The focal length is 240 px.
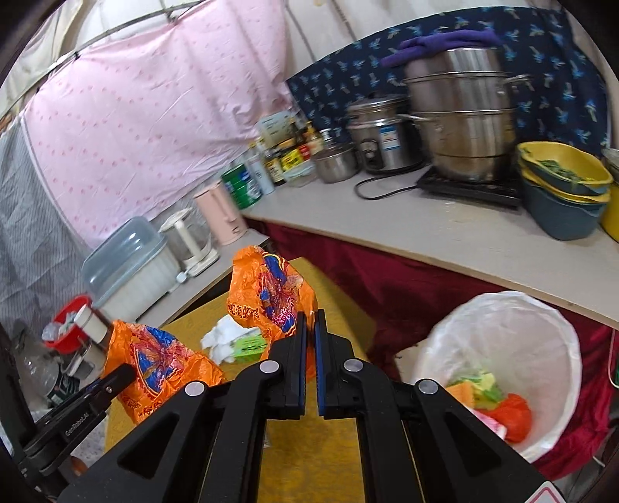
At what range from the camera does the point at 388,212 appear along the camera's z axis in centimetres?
56.5

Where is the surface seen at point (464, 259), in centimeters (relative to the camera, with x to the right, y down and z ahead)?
(26.6, 0.0, 35.5)

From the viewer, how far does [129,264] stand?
2.248 feet

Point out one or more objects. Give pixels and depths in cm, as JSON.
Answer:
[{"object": "white liner", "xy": [503, 321], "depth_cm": 28.7}, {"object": "grey counter", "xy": [426, 228], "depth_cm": 46.1}]

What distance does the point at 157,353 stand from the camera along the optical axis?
16.1 cm

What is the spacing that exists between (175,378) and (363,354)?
280 millimetres

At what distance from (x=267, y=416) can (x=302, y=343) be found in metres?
0.037

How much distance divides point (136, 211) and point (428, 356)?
109.6 cm

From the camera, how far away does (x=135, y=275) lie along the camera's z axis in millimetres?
678

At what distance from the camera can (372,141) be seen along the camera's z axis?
674 mm

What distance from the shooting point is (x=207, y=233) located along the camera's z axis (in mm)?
978

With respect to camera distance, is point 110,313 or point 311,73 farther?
point 311,73

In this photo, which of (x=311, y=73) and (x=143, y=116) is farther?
(x=311, y=73)

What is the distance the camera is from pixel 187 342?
507mm

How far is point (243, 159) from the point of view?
1111mm

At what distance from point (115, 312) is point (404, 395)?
3.156 feet

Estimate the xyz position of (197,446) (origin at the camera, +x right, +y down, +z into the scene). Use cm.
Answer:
(-3.2, 5.3, 4.7)
